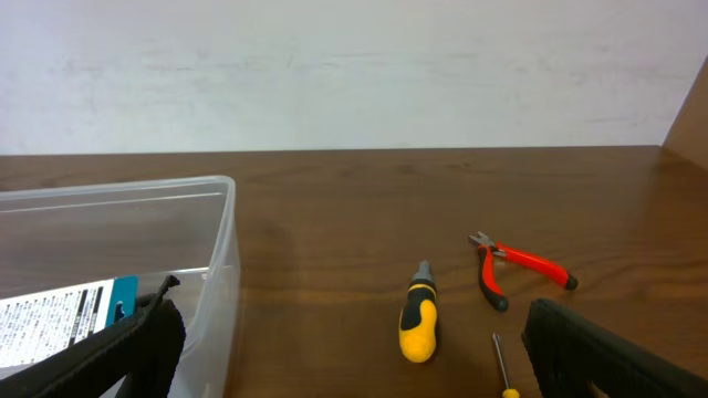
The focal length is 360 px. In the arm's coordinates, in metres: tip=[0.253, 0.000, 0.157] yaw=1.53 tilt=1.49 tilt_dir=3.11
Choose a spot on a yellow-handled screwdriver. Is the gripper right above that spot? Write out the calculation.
Yellow-handled screwdriver: pixel (418, 313)
Going straight down, the gripper lands: below the picture
Error right in the picture ≈ 0.045 m
Error up in the picture ≈ 0.130 m
Picture right, in the arm's axes = (cos(yaw), sin(yaw)) = (cos(1.53), sin(1.53)) = (0.041, 0.999)
Picture up, in the arm's axes = (-sin(yaw), cos(yaw)) = (-0.999, 0.041)
Move = error right × picture right + error up × picture up = 0.045 × (0.041, 0.999) + 0.130 × (-0.999, 0.041) = (-0.128, 0.050) m
New position = tip + move = (0.253, 0.000) + (-0.128, 0.050) = (0.125, 0.050) m
Distance to move = √((-0.128)² + 0.050²) = 0.137 m
Lined up (within 0.02 m)? 0.137 ≥ 0.02, so no
